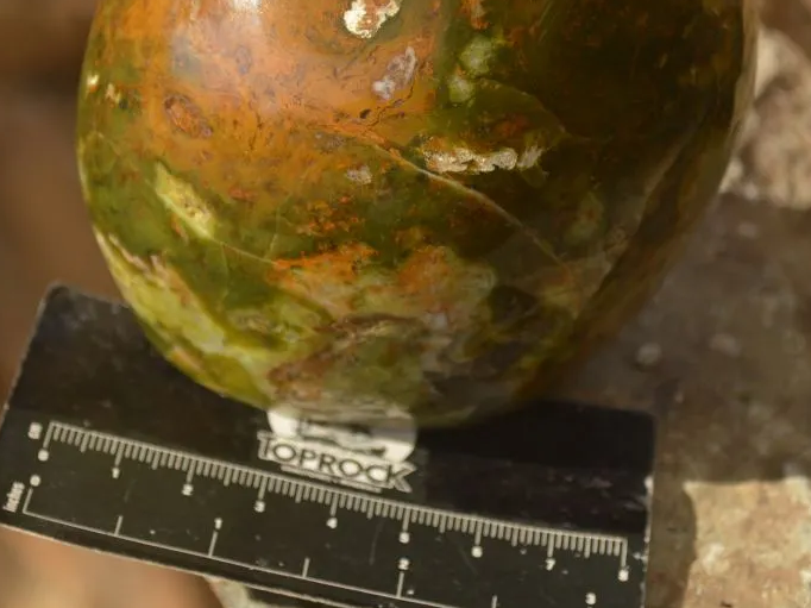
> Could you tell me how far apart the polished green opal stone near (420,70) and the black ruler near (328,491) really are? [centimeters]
Straight line: 7.0 cm.
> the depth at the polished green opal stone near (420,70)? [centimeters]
I'd say 29.5 cm.
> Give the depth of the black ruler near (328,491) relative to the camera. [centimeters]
I'd say 33.4 cm.
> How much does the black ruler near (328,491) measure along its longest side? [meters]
0.089 m end to end.
